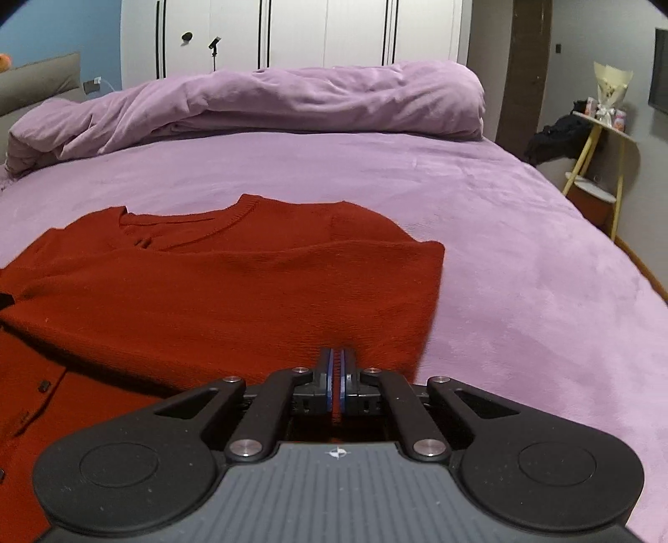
is the camera less than 23 centimetres away from the spot at column 363, row 315
=> Yes.
Distance between the spot at column 92, row 247 and the spot at column 504, row 43 please
I need it in centimetres. A rough figure will do.
=> 410 centimetres.
what depth is the spot at column 191, row 82 at
I need it in centimetres. A rough figure will do.
=> 61 centimetres.
From where this photo was taken, how far away is the spot at column 458, row 166? I need it in centimetres. A rough figure will do.
=> 45 centimetres.
which is deeper the spot at column 454, row 90 or the spot at column 504, row 43
=> The spot at column 504, row 43.
In this image, is the spot at column 537, row 296 over 50 centimetres away from the camera?
=> No.
